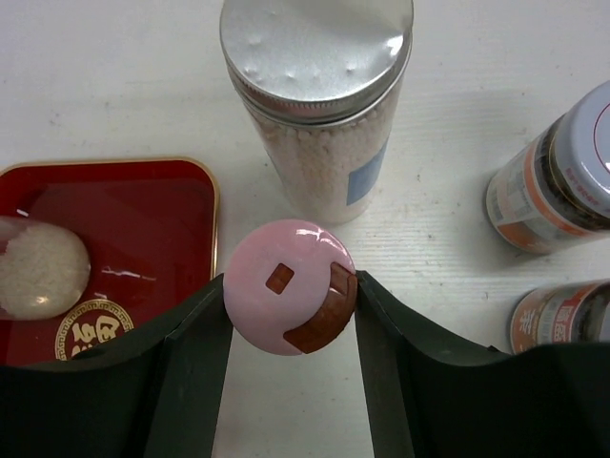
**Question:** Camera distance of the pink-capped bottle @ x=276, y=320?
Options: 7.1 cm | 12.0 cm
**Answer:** 12.0 cm

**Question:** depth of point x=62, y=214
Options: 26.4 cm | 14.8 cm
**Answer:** 26.4 cm

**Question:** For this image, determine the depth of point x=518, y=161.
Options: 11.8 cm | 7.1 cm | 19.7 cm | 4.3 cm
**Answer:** 19.7 cm

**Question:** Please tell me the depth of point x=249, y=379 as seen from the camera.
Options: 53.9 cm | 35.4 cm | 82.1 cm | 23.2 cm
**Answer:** 23.2 cm

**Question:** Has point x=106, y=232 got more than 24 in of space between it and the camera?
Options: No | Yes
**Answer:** No

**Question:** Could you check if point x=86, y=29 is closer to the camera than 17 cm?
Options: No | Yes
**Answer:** No

